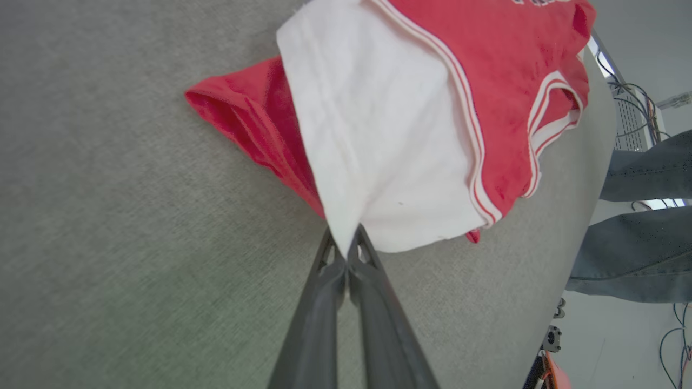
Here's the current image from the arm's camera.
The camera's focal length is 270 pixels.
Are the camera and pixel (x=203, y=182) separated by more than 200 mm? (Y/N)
N

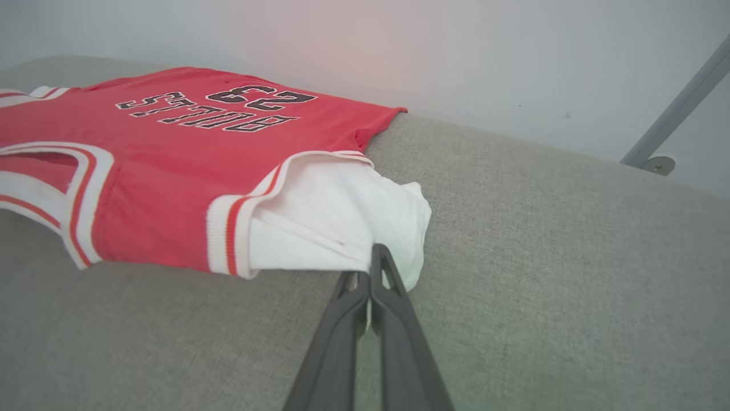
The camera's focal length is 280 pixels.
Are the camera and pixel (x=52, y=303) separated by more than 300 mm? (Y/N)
N

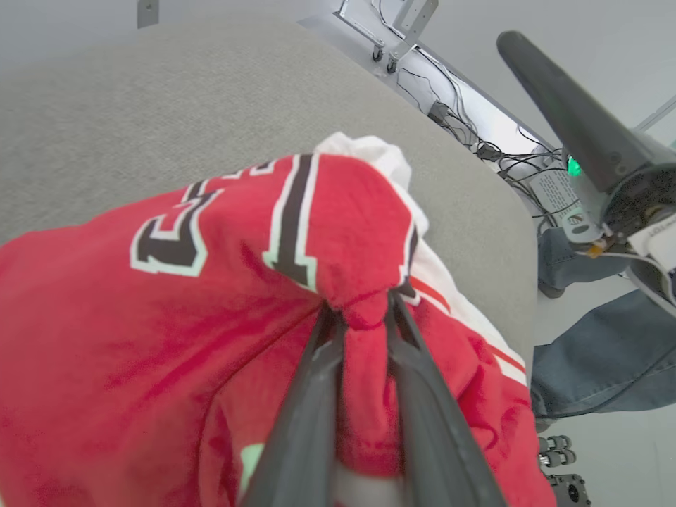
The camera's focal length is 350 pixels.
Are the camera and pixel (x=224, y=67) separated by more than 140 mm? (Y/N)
Y

